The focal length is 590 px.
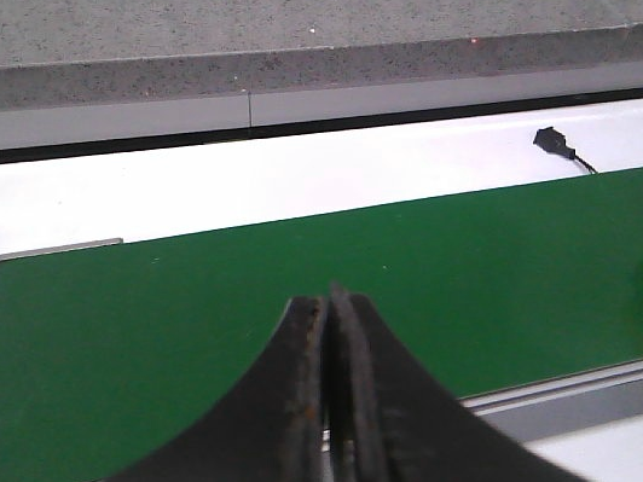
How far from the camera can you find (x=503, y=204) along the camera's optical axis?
419 millimetres

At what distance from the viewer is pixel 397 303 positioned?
355mm

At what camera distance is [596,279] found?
0.37 metres

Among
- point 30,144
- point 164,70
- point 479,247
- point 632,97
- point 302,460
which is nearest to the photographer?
point 302,460

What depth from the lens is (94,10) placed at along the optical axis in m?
0.54

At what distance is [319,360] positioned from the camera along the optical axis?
9.5 cm

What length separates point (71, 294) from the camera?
0.35m

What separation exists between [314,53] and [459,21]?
153mm

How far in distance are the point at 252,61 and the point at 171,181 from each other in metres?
0.13

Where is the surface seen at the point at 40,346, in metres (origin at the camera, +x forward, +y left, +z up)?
(0.328, 0.151, -0.056)

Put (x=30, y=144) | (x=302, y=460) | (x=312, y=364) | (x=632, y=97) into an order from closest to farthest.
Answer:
(x=302, y=460) → (x=312, y=364) → (x=30, y=144) → (x=632, y=97)

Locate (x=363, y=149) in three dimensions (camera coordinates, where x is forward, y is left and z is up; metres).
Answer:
(0.570, -0.041, 0.089)

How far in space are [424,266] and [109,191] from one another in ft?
0.95

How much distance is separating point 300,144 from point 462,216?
0.22 meters

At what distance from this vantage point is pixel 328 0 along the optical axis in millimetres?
580

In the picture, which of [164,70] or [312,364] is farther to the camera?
[164,70]

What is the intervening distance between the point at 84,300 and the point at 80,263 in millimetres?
29

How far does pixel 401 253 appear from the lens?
1.259ft

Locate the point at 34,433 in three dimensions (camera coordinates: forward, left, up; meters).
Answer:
(0.294, 0.137, -0.091)

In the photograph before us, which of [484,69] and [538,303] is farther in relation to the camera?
[484,69]

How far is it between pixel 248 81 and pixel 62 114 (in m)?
0.16

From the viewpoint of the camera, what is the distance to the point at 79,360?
0.32 meters

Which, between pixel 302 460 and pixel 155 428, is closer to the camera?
pixel 302 460
